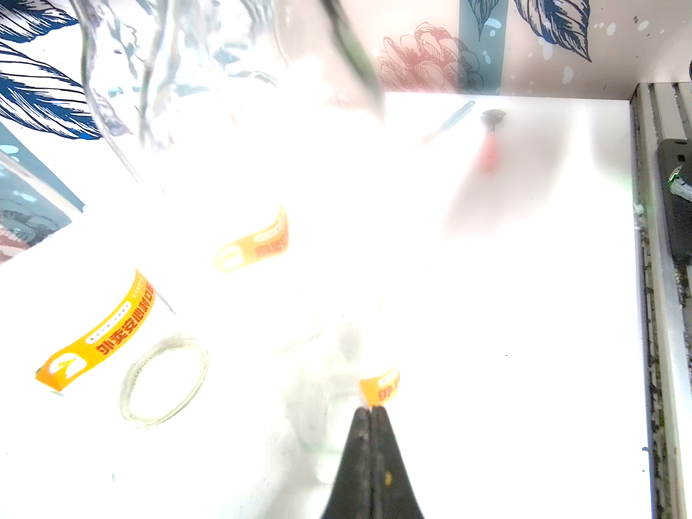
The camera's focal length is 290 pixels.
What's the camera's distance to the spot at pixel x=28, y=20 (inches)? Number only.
17.2

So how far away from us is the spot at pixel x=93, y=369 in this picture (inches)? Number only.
7.0

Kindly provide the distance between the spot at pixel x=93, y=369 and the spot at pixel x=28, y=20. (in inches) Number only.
21.4

